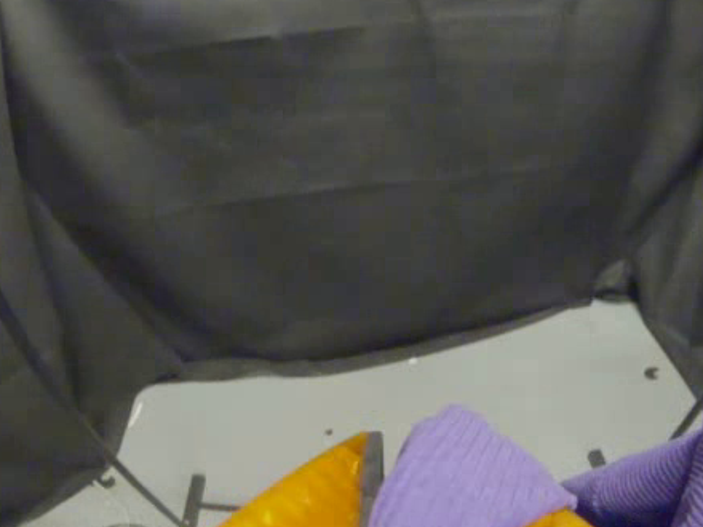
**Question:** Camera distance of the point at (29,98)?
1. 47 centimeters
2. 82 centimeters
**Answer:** 2

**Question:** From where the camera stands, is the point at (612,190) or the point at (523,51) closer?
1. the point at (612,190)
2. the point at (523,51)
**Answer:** 2

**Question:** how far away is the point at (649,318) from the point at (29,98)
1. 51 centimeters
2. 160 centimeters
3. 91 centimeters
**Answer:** 2

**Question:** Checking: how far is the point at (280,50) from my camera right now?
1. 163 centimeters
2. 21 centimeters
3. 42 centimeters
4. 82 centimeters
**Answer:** 4

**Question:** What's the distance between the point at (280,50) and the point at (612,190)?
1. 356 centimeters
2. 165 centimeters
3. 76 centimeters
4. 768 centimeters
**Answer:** 3

